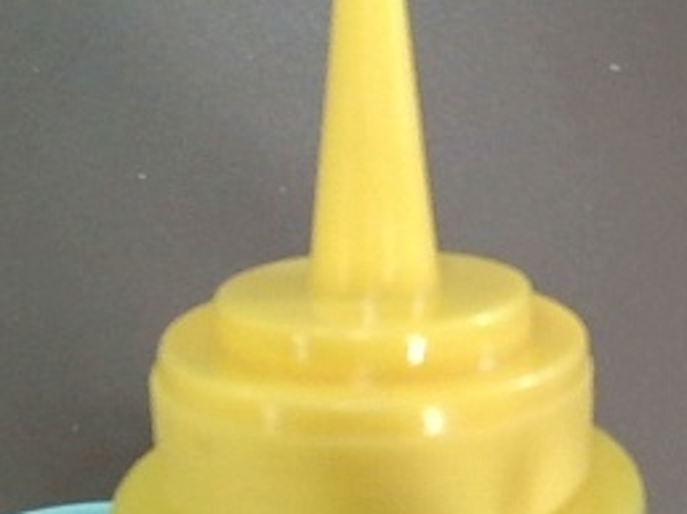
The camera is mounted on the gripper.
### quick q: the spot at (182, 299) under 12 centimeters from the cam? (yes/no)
no

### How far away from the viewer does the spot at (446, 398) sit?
About 8.3 centimeters.

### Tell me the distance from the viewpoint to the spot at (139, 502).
9.6 centimeters, roughly.

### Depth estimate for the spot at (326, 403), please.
About 8.2 centimeters from the camera.

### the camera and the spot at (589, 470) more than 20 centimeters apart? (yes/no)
no

